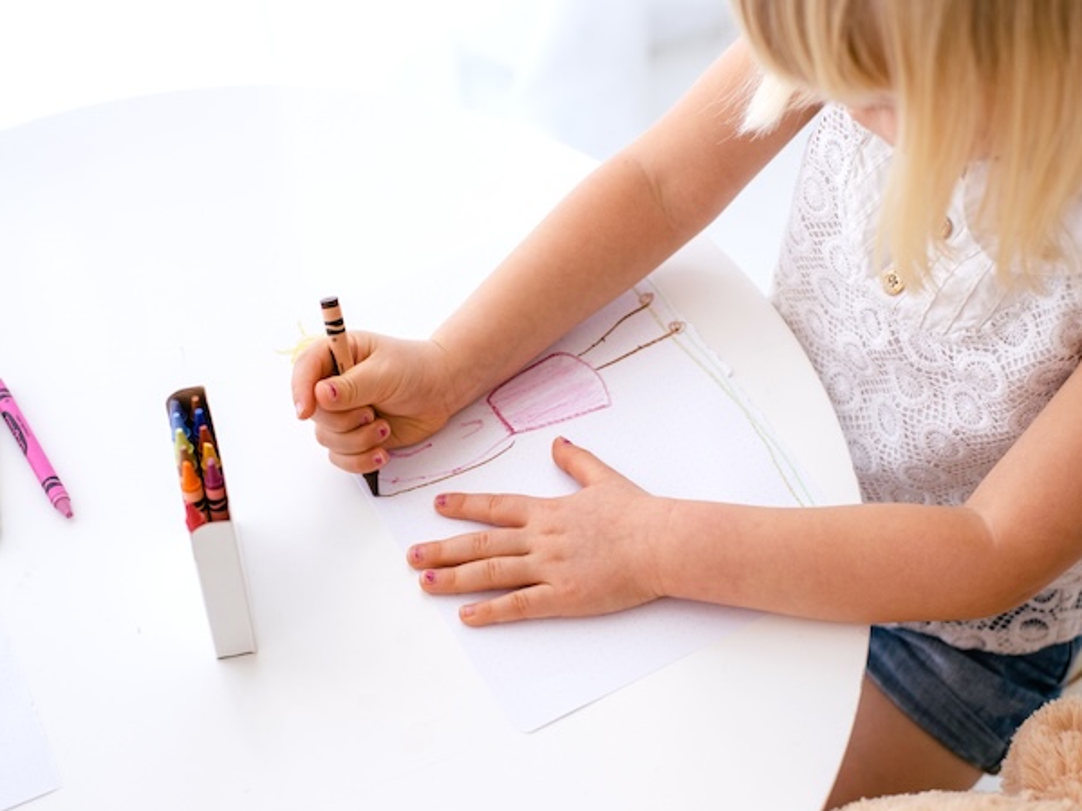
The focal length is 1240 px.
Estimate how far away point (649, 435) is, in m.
0.688
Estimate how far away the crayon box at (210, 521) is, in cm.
58.1
